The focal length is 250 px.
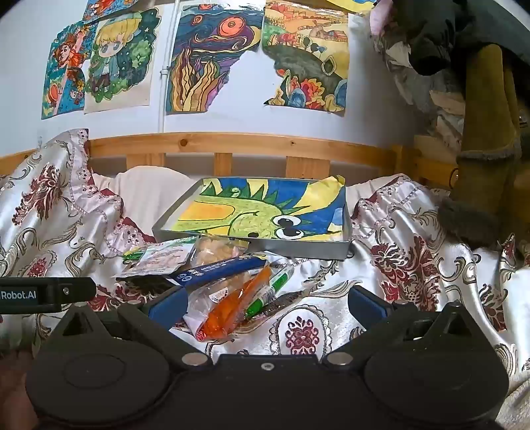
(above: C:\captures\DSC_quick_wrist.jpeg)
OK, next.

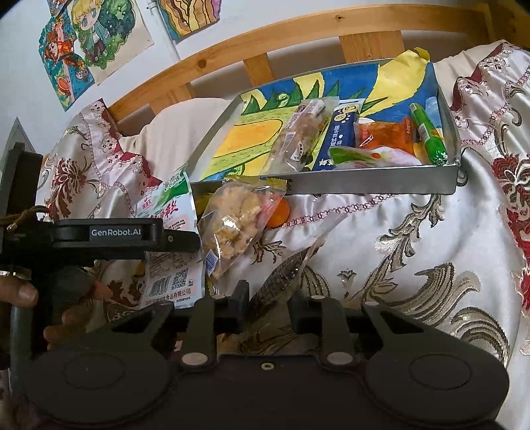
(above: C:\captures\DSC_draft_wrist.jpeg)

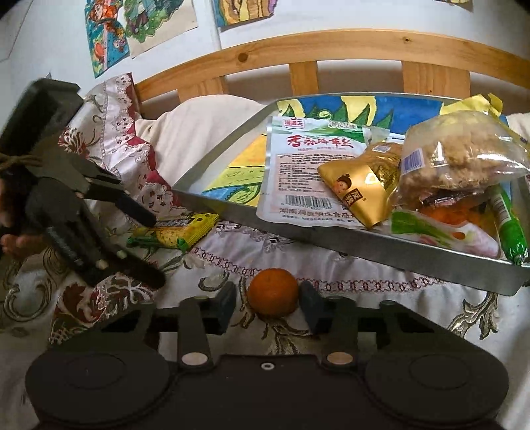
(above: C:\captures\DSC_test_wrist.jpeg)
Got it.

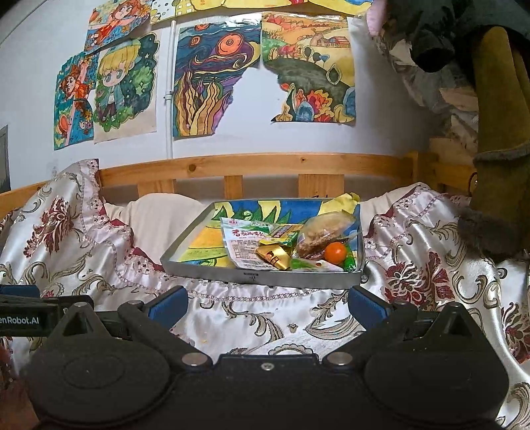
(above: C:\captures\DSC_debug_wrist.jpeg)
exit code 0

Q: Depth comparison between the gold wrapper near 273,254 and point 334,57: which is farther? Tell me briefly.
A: Point 334,57, I'd say.
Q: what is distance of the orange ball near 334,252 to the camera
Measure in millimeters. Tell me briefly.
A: Its depth is about 336 mm.
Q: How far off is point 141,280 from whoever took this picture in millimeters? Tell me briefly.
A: Around 399 mm.
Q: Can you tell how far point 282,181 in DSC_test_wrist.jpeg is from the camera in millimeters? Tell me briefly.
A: 184 mm from the camera.
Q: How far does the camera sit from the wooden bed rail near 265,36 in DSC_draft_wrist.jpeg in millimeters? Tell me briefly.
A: I'd say 348 mm.
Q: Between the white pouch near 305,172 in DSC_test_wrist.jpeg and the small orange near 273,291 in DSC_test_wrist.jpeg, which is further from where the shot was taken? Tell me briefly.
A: The white pouch is more distant.
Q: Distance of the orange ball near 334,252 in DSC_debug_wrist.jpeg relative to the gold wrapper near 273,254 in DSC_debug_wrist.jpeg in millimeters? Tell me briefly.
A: I get 92 mm.
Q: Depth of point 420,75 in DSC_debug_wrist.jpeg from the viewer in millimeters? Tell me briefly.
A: Point 420,75 in DSC_debug_wrist.jpeg sits about 386 mm away.
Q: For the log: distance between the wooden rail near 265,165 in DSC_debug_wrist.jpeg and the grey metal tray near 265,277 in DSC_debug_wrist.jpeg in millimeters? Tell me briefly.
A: About 319 mm.
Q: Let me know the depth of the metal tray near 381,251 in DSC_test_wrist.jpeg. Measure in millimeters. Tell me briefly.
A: That's 145 mm.
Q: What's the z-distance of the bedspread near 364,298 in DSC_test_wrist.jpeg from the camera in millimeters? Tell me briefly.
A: Somewhere near 143 mm.
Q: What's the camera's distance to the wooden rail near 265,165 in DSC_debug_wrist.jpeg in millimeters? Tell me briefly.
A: About 590 mm from the camera.
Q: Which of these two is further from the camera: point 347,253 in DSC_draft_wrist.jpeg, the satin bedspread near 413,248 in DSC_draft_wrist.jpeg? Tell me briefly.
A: I think point 347,253 in DSC_draft_wrist.jpeg.
